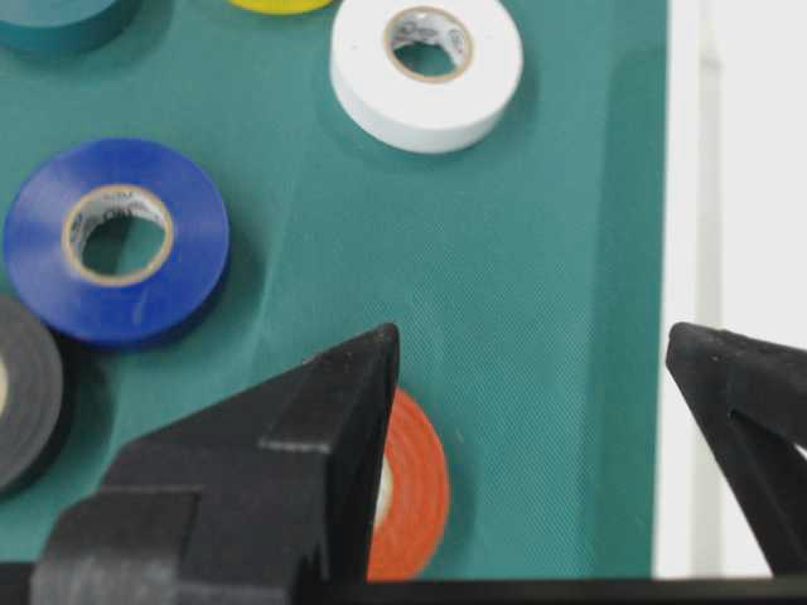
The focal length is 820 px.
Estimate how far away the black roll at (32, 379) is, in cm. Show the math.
Actual size ≈ 5.2 cm
Opposite edges: (32, 313), (32, 473)
Size in the image = 473 − 313 = 160 px
Depth = focal length × actual size ÷ size in the image = 820 × 5.2 ÷ 160 = 26.6 cm
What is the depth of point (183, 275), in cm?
28.0
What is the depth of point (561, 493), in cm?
29.1
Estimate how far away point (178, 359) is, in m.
0.29
